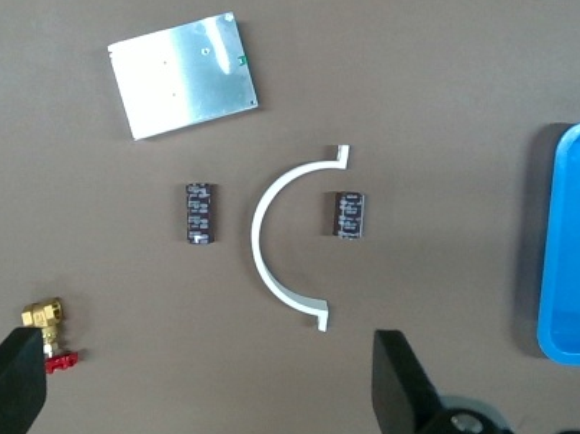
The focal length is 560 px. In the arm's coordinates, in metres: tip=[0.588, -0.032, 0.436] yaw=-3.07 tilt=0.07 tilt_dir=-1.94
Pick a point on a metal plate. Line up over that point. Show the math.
Metal plate: pixel (182, 76)
Going straight down, the gripper lands at: (222, 198)
Error right in the picture ≈ -0.038 m
Error up in the picture ≈ 0.127 m
Picture right, in the arm's axes = (cos(yaw), sin(yaw)) = (cos(-3.07), sin(-3.07)) = (-0.997, -0.072)
Picture up, in the arm's axes = (-sin(yaw), cos(yaw)) = (0.072, -0.997)
Move = error right · picture right + error up · picture up = -0.038 · (-0.997, -0.072) + 0.127 · (0.072, -0.997) = (0.047, -0.124) m
Target = tip + move = (0.588, -0.032) + (0.047, -0.124) = (0.635, -0.156) m
Distance to move = √(0.047² + (-0.124)²) = 0.133 m
Already lined up (within 0.02 m)? 0.133 ≥ 0.02, so no
